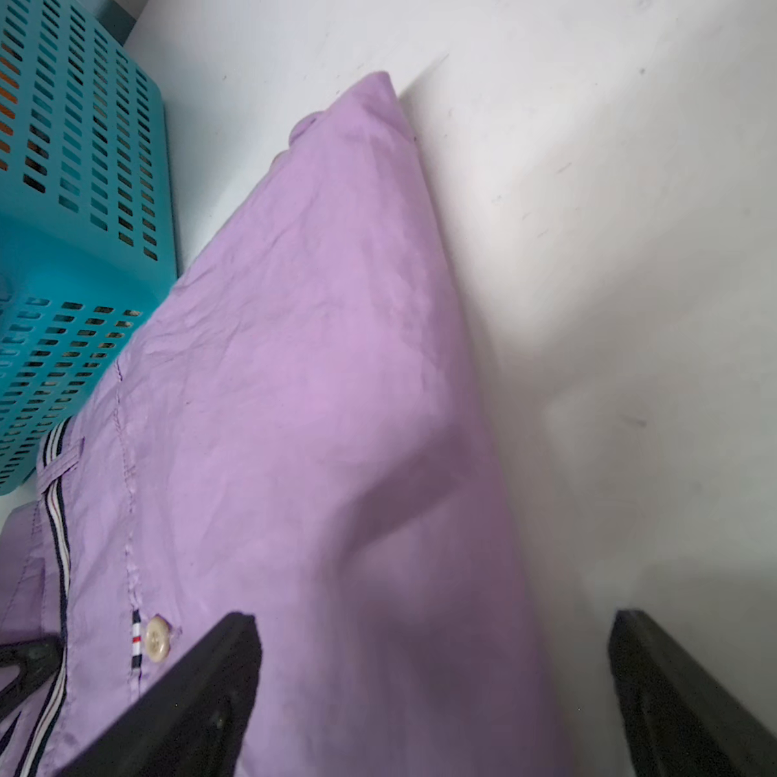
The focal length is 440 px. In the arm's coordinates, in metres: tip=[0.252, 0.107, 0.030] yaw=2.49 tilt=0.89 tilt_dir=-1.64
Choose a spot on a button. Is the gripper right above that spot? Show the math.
Button: pixel (159, 629)
Spot straight below the gripper: (455, 623)
Error right in the image ≈ -0.118 m
Error up in the image ≈ -0.016 m
Image right, in the arm's axes = (cos(yaw), sin(yaw)) = (cos(2.49), sin(2.49)) = (-0.795, 0.606)
Image up, in the arm's axes = (-sin(yaw), cos(yaw)) = (-0.606, -0.795)
Move = error right × image right + error up × image up = -0.118 × (-0.795, 0.606) + (-0.016) × (-0.606, -0.795) = (0.104, -0.059) m
New position = tip + move = (0.252, 0.107) + (0.104, -0.059) = (0.356, 0.048) m
Length of the move = √(0.104² + (-0.059)²) = 0.120 m
Lined up (within 0.02 m)? 0.120 ≥ 0.02, so no
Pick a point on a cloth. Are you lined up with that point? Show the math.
Cloth: pixel (271, 473)
Spot straight below the gripper: (455, 623)
Error right in the image ≈ -0.058 m
Error up in the image ≈ 0.034 m
Image right, in the arm's axes = (cos(yaw), sin(yaw)) = (cos(2.49), sin(2.49)) = (-0.795, 0.606)
Image up, in the arm's axes = (-sin(yaw), cos(yaw)) = (-0.606, -0.795)
Move = error right × image right + error up × image up = -0.058 × (-0.795, 0.606) + 0.034 × (-0.606, -0.795) = (0.026, -0.062) m
New position = tip + move = (0.252, 0.107) + (0.026, -0.062) = (0.278, 0.045) m
Length of the move = √(0.026² + (-0.062)²) = 0.067 m
Lined up (within 0.02 m)? 0.067 ≥ 0.02, so no
